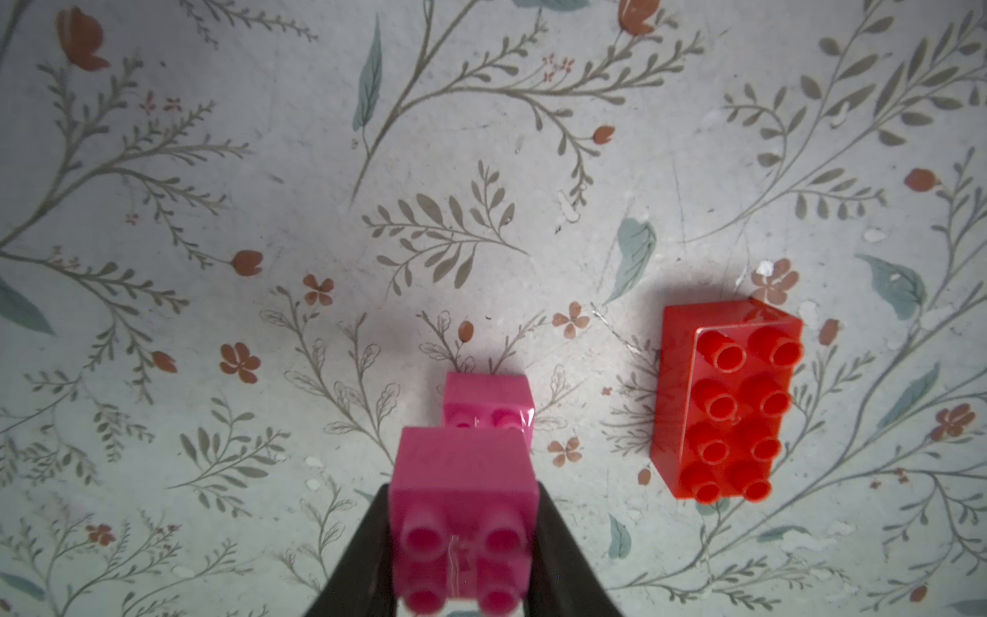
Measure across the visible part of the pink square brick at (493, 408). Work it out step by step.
Real size: about 3.1 cm
Opposite edges: (443, 403), (534, 413)
Size in pixels = sqrt((534 - 443)^2 + (413 - 403)^2) = 92 px
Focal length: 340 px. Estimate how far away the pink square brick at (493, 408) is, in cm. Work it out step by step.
Depth = focal length * real size / size in pixels = 340 * 3.1 / 92 = 11.5 cm
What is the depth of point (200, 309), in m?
0.125
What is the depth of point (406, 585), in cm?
7.7
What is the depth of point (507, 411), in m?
0.115
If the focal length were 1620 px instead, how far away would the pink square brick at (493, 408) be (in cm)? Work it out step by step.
Depth = focal length * real size / size in pixels = 1620 * 3.1 / 92 = 54.6 cm
